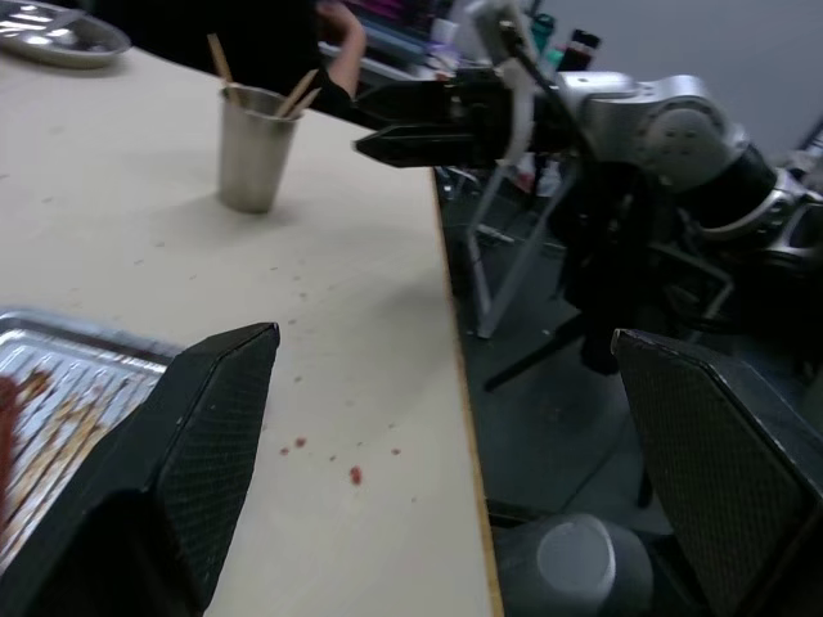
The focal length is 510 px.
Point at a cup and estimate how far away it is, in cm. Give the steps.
Pixel: (255, 140)
Edge pixels: (255, 213), (259, 89)
Apparent span = sqrt((259 - 255)**2 + (213 - 89)**2) = 124 px
Actual span ~ 10.1 cm
Depth = focal length * actual span / apparent span = 510 * 10.1 / 124 = 41.5 cm
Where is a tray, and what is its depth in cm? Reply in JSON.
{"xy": [81, 373], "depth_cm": 22.4}
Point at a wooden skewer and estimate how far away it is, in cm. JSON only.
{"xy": [233, 95], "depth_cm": 38.4}
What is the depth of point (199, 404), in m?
0.067
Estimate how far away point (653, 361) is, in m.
0.086
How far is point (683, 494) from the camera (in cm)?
7.5
